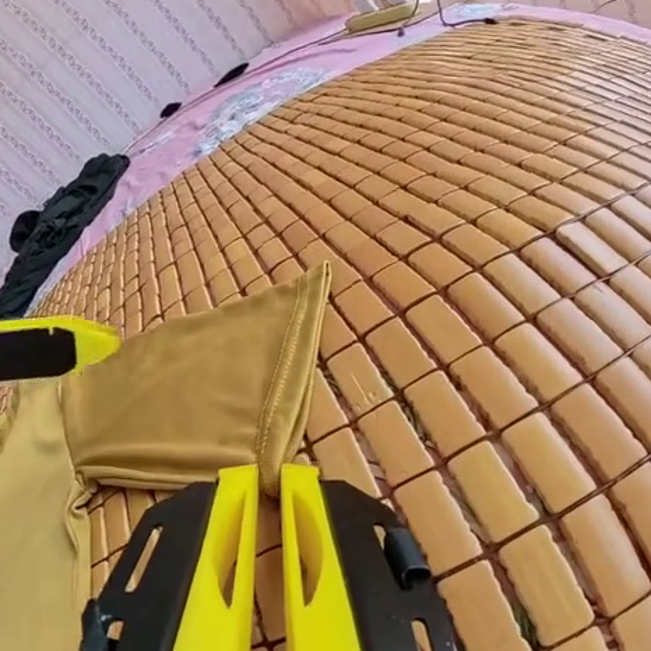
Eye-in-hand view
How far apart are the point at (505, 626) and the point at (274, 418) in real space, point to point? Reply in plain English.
Straight line: 5.2 inches.
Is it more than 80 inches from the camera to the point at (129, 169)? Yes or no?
No.
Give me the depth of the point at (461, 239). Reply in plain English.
It's 8.9 inches away.
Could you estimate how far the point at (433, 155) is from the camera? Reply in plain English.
Estimated at 11.9 inches.
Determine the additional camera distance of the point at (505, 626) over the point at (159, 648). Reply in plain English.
1.9 inches farther.
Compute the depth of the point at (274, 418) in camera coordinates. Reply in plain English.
Estimated at 7.2 inches.
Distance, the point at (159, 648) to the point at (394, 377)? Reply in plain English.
About 5.9 inches, straight-line.
